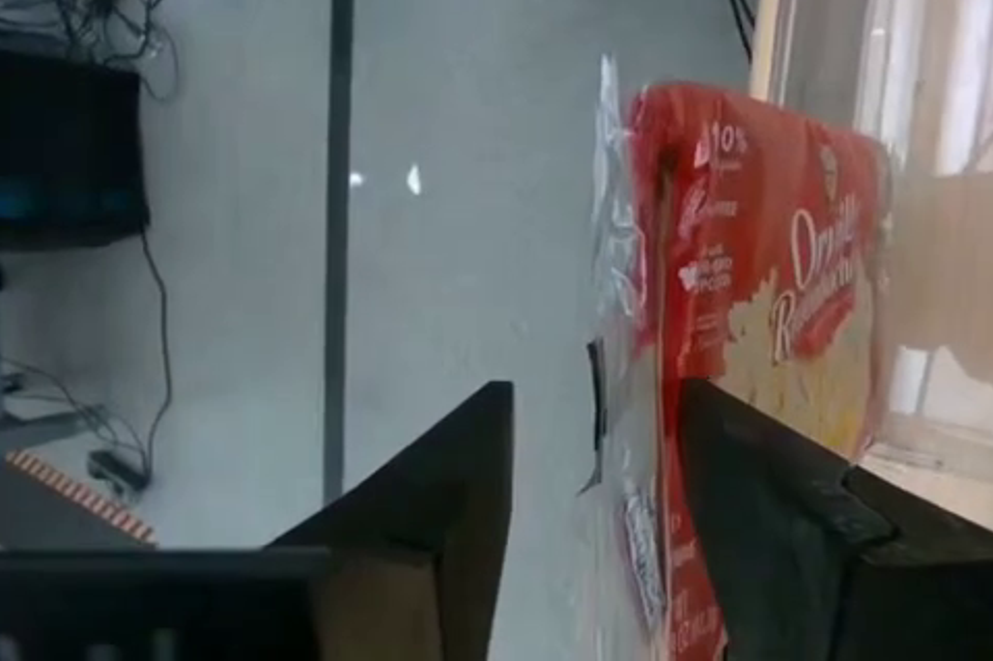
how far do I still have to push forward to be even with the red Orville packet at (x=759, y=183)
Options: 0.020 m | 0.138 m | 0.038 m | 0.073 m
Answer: 0.020 m
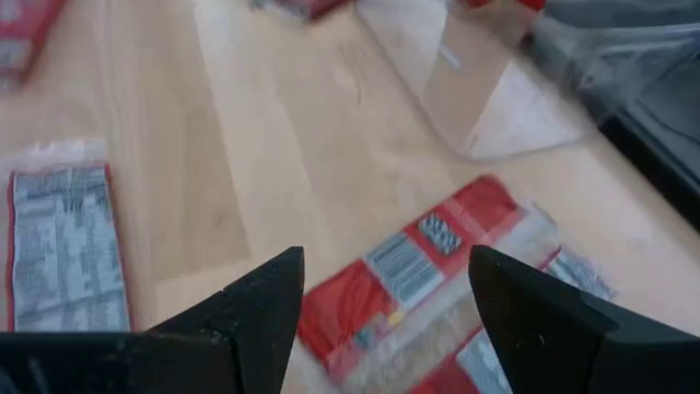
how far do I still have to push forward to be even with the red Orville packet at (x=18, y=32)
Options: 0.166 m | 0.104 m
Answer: 0.166 m
